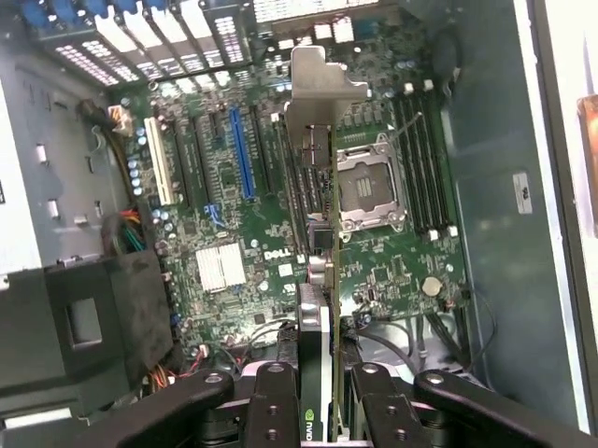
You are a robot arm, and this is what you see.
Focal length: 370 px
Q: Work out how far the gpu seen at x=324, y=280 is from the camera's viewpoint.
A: 150 millimeters
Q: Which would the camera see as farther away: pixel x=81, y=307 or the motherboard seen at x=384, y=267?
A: the motherboard seen at x=384, y=267
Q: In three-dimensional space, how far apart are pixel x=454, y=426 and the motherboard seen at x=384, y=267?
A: 293 millimeters
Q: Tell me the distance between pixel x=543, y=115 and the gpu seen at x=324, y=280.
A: 190 millimeters
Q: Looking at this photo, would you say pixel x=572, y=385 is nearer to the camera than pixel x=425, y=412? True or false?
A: false
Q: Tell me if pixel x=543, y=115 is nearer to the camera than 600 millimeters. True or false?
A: true
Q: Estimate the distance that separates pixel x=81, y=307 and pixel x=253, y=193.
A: 183 millimeters
